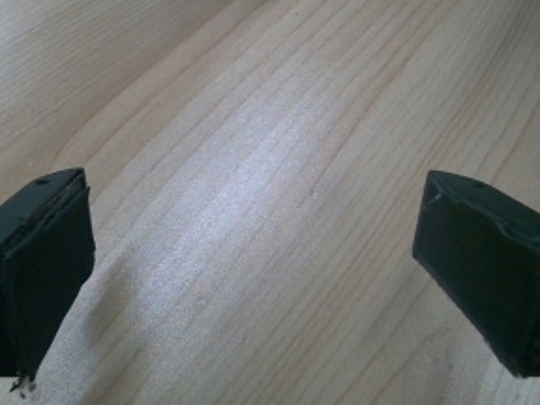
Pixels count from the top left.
Q: What's the straight distance from the spot at 132,100 over to the spot at 216,220? In cm, please.
A: roughly 6 cm
Q: does the camera sit more than 20 cm from the spot at 36,40
A: no
Q: What depth would a depth sensor at the camera report for the spot at 132,8? In cm, please.
A: roughly 16 cm
